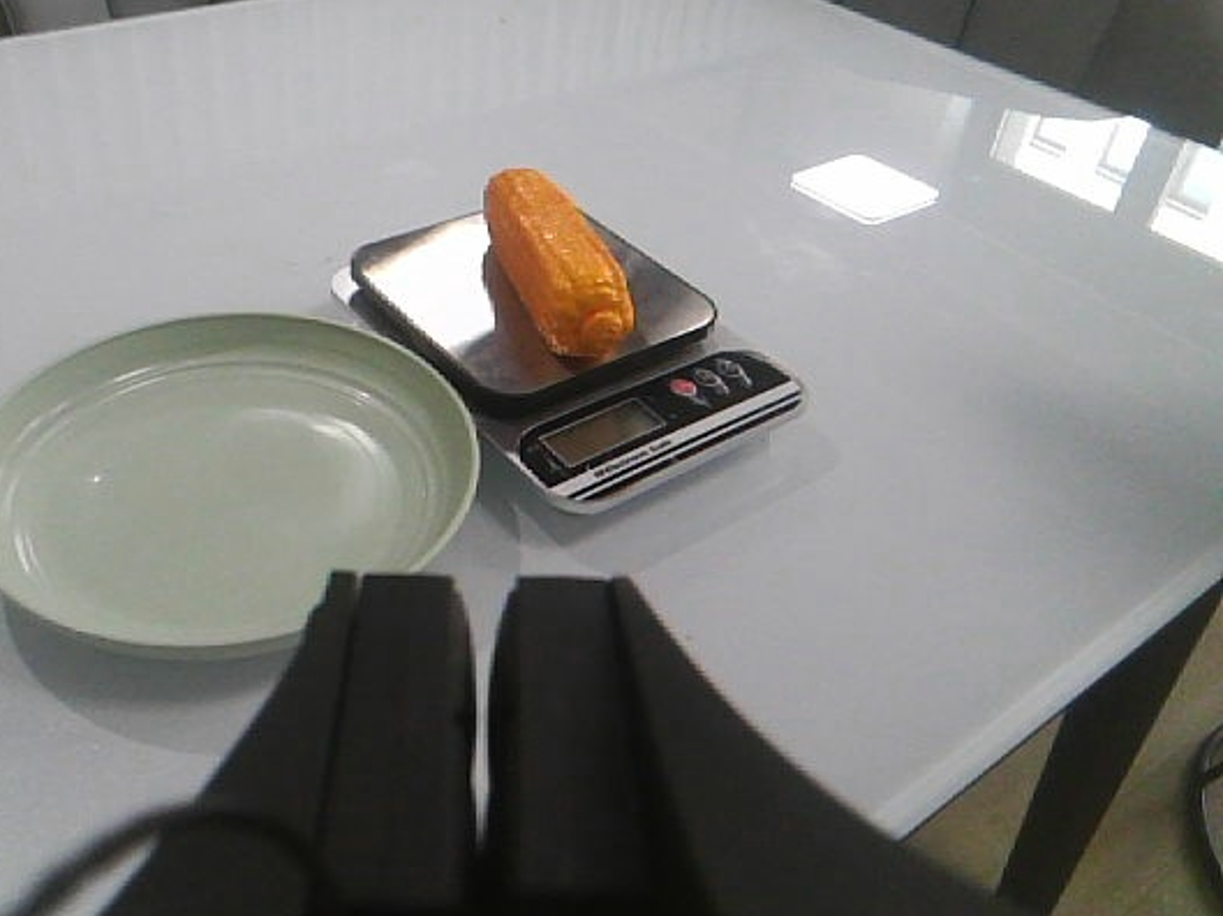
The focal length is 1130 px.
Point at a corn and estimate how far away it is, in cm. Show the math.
Location: (562, 269)
Opposite edges: (514, 284), (598, 236)
Apparent size = sqrt((598 - 514)**2 + (284 - 236)**2) = 97 px
Actual size ~ 4.3 cm
Distance from the camera = focal length * actual size / apparent size = 1130 * 4.3 / 97 = 50.1 cm
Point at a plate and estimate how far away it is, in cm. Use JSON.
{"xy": [167, 498], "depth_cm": 45.3}
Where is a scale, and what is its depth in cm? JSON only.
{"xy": [599, 429], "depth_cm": 47.8}
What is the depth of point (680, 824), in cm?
7.2
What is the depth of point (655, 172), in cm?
73.5
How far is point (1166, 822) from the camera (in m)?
1.242
